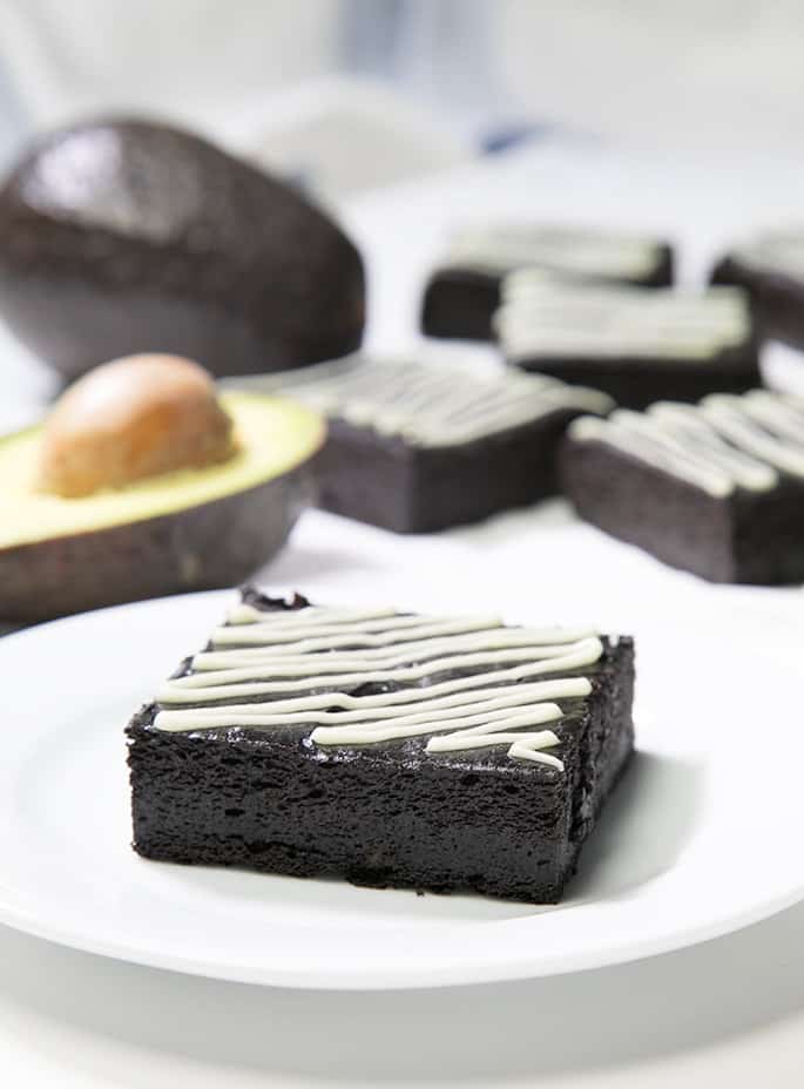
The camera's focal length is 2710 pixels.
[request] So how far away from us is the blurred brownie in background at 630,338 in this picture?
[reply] 576 mm
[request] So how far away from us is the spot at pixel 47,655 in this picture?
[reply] 413 mm
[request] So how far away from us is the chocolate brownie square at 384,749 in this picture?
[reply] 366 mm
